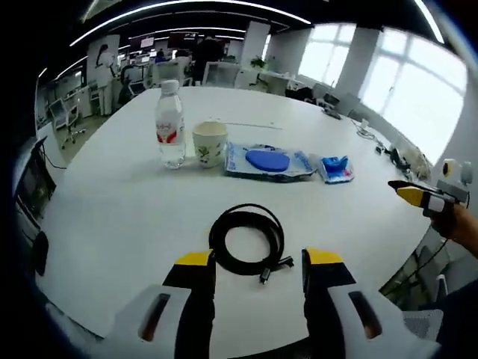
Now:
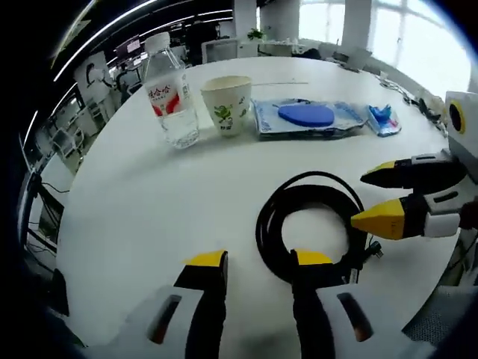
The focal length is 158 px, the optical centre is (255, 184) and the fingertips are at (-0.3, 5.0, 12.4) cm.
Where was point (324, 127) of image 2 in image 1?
[276, 173]
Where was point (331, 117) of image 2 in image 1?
[285, 164]
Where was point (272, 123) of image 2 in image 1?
[238, 163]
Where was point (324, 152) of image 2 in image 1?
[272, 191]
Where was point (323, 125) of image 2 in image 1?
[276, 170]
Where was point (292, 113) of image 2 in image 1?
[255, 157]
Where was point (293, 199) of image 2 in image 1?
[233, 220]
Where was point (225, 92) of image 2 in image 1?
[208, 138]
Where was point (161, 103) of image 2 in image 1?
[163, 134]
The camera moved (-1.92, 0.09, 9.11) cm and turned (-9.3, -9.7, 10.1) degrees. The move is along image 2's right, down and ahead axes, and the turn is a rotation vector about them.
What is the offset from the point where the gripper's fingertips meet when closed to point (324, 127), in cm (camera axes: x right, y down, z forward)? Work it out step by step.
In image 1: (276, 173)
Lens distortion: too large to triangulate
Depth by eye ≈ 22.7 cm
Right of the camera ≈ 11.3 cm
Down from the camera ≈ -9.2 cm
From the fingertips = (right, down, depth) − fingertips = (11.3, -9.2, 22.7) − (-0.3, 5.0, 12.4) = (11.6, -14.2, 10.3) cm
Would closing now pinch that exact spot? no
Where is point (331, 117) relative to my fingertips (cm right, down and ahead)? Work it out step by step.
In image 1: (285, 164)
Lens distortion: too large to triangulate
Depth by eye ≈ 24.7 cm
Right of the camera ≈ 14.0 cm
Down from the camera ≈ -12.4 cm
From the fingertips = (right, down, depth) − fingertips = (14.0, -12.4, 24.7) − (-0.3, 5.0, 12.4) = (14.3, -17.4, 12.3) cm
Would closing now pinch that exact spot? no
